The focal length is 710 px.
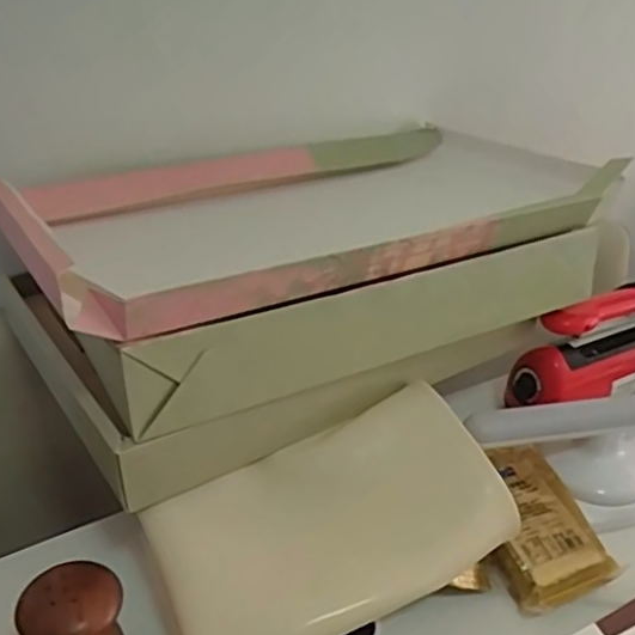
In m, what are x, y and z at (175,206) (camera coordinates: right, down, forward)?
(-0.143, -0.112, 0.738)

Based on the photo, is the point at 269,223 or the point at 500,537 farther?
the point at 269,223

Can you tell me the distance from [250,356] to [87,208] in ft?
1.003

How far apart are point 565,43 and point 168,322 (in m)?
0.770

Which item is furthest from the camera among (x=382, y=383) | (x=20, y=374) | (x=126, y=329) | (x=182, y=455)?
(x=20, y=374)

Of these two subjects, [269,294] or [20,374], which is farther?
[20,374]

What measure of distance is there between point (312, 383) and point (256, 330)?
6.5cm

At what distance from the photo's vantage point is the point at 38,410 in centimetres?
74.8

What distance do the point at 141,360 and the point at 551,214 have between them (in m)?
0.341

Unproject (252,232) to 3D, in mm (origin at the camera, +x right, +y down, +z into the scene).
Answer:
(-70, -92, 788)

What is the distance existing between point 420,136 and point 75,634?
0.621 meters

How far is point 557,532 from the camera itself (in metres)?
0.545

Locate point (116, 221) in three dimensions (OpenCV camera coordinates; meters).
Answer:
(-0.199, -0.094, 0.725)

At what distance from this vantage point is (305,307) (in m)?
0.500

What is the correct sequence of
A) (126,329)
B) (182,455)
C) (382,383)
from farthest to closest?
(382,383) → (182,455) → (126,329)

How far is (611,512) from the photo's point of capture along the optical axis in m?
0.586

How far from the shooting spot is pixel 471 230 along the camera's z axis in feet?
1.801

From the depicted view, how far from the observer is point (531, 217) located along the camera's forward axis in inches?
22.36

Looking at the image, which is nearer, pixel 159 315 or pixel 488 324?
pixel 159 315

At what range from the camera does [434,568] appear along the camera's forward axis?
0.477 meters

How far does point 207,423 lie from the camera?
491 mm

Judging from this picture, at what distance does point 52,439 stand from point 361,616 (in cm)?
44.0

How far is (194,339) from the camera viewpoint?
18.30 inches
